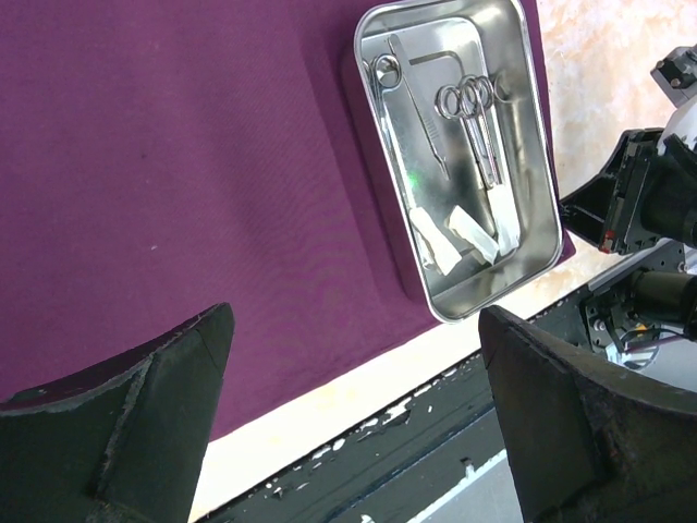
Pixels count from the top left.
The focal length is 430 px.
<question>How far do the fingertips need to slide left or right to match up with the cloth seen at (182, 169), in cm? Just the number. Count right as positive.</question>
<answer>-11.6</answer>
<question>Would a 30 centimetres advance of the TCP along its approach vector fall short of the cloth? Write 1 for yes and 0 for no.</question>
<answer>0</answer>
